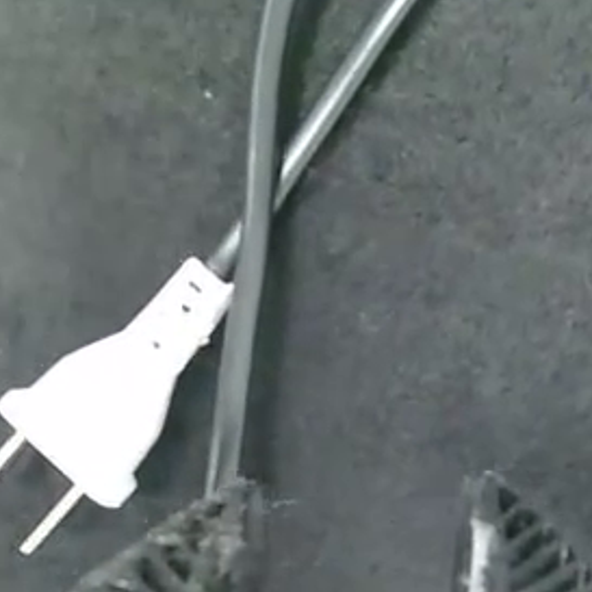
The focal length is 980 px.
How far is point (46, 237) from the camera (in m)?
0.160
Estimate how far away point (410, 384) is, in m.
0.155
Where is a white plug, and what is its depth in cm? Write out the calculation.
Location: (92, 413)
Edge pixels: (70, 354), (144, 456)
Size in pixels = √((144 − 70)² + (456 − 354)²) = 126 px
Real size ≈ 1.9 cm
Depth = focal length × real size / size in pixels = 980 × 1.9 / 126 = 14.8 cm
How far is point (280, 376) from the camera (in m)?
0.157
